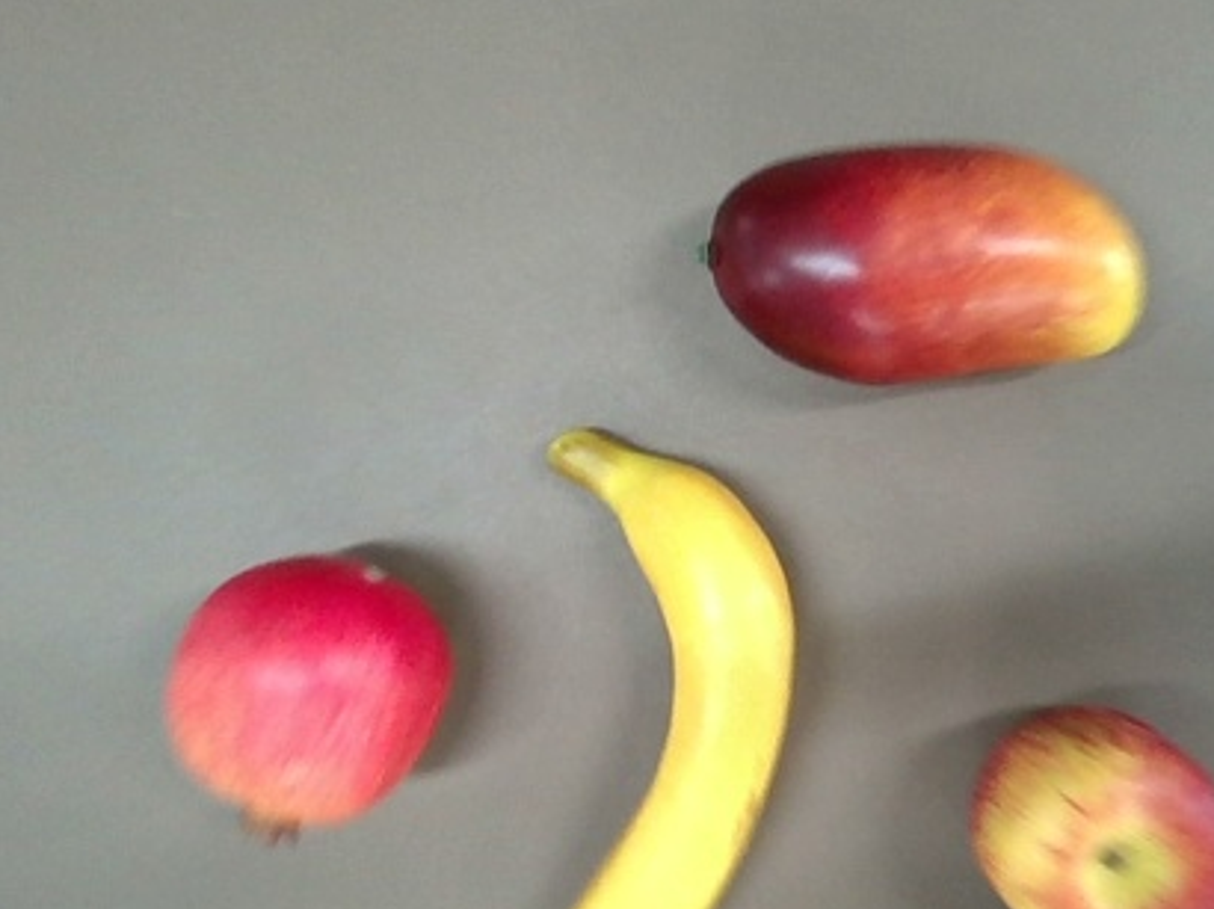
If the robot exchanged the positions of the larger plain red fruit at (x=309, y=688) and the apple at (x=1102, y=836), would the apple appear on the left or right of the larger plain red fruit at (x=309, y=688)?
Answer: left
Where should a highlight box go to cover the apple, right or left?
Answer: right
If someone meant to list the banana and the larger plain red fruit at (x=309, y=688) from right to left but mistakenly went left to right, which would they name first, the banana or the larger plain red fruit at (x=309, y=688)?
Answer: the larger plain red fruit
